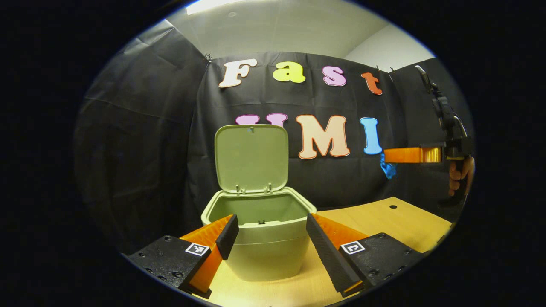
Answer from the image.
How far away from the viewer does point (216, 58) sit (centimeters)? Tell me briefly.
The z-distance from the camera to point (216, 58) is 76.4 cm.
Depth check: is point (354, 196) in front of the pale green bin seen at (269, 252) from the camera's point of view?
no
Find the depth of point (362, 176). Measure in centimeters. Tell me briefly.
The distance from the camera to point (362, 176) is 72.2 cm.
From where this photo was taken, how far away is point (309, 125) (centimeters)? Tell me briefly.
Point (309, 125) has a depth from the camera of 74.3 cm.
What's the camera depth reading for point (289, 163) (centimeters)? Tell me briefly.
The z-distance from the camera to point (289, 163) is 74.7 cm.
